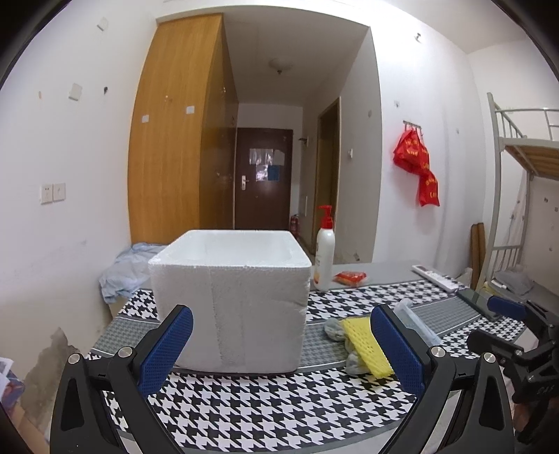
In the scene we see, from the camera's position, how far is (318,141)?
8.818 feet

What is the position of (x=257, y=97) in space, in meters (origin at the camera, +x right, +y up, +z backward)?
(-0.413, 2.547, -3.135)

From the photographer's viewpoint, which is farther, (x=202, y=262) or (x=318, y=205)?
(x=318, y=205)

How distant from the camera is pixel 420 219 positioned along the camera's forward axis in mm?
1499

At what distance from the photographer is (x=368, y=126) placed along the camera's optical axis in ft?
4.823

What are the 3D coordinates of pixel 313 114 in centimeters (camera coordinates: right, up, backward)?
(51.1, 198.4, -288.1)

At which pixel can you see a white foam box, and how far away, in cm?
(232,296), 21.5 cm

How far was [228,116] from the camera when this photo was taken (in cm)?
239.6

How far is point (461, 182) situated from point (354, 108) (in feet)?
4.133

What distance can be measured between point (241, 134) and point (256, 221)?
167.8cm

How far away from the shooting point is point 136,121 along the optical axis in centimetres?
112.5

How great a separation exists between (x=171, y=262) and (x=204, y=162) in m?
1.460

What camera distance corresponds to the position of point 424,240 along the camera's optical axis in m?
1.555

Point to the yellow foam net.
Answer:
[365,344]

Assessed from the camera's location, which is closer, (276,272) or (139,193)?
(276,272)

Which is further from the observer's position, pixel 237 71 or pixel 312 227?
pixel 312 227

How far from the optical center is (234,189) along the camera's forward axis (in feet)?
12.456

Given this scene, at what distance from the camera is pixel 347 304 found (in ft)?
1.446

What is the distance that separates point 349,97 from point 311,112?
1.488m
